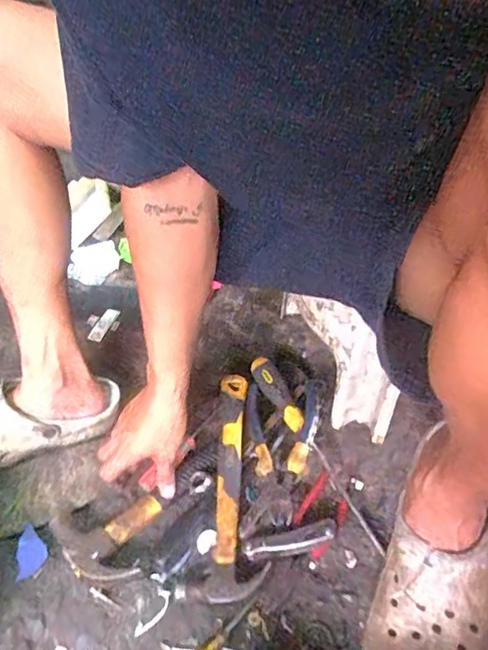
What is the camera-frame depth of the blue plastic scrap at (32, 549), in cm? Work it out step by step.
Opposite edges: (29, 525), (32, 576)
Physical size parallel to the image plane ≈ 6.0 cm
Size in the image = √((32 - 29)² + (576 - 525)²) = 51 px
Focal length ≈ 520 px
Distance from the camera = focal length · physical size / size in the image = 520 · 6.0 / 51 = 61.2 cm
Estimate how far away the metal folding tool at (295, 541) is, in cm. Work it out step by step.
Opposite edges: (241, 552), (336, 527)
Physical size parallel to the image plane ≈ 10.7 cm
Size in the image = √((336 - 241)² + (552 - 527)²) = 98 px
Distance from the camera = focal length · physical size / size in the image = 520 · 10.7 / 98 = 56.8 cm
